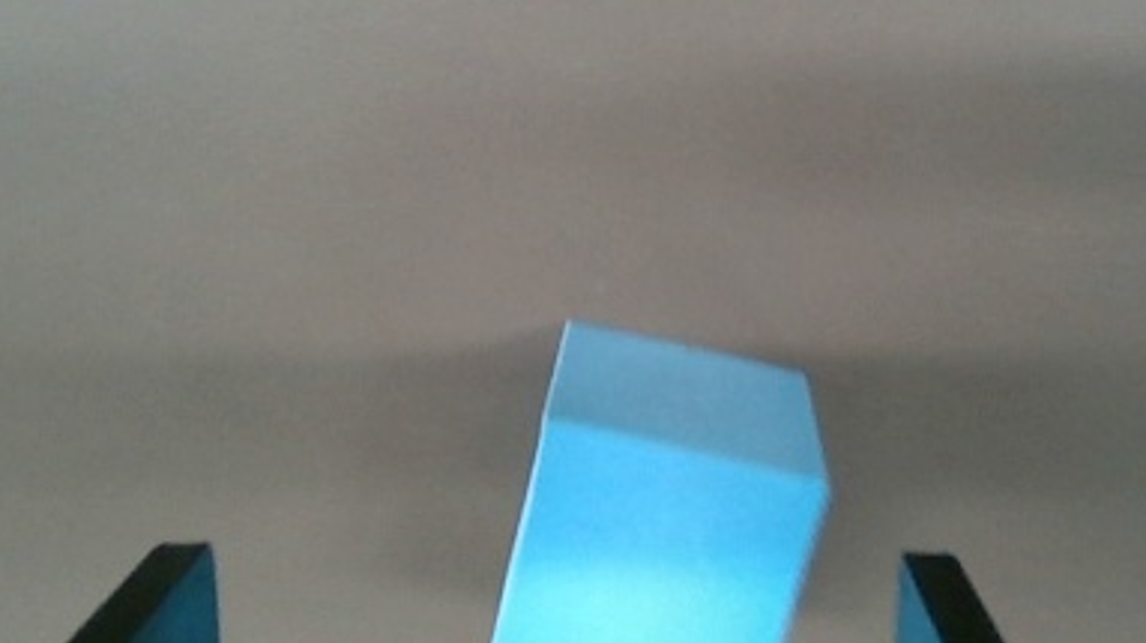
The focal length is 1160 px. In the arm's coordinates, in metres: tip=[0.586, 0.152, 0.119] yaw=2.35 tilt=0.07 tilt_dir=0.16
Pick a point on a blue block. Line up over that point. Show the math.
Blue block: at (680, 482)
Where the gripper would land: (618, 308)
Gap right in the image ~ 0.016 m
Gap up in the image ~ -0.018 m
Image right, in the arm's axes = (cos(yaw), sin(yaw)) = (cos(2.35), sin(2.35)) = (-0.703, 0.711)
Image up, in the arm's axes = (-sin(yaw), cos(yaw)) = (-0.711, -0.703)
Move = gap right * image right + gap up * image up = 0.016 * (-0.703, 0.711) + (-0.018) * (-0.711, -0.703) = (0.002, 0.024) m
Goal = tip + move = (0.586, 0.152) + (0.002, 0.024) = (0.588, 0.176) m
Length of the move = sqrt(0.002**2 + 0.024**2) = 0.024 m
Lined up already (within 0.02 m)? 0.024 >= 0.02, so no
